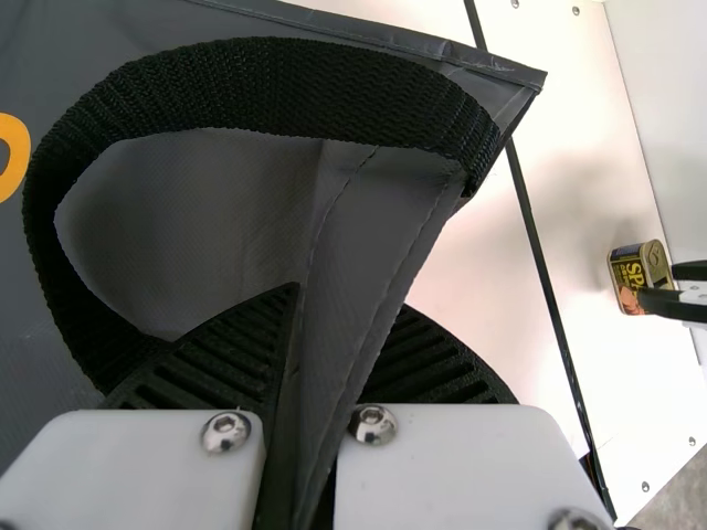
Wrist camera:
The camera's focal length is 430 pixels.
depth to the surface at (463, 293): 455 mm
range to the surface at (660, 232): 655 mm
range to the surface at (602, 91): 625 mm
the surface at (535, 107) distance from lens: 549 mm
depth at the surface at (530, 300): 501 mm
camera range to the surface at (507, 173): 509 mm
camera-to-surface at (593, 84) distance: 616 mm
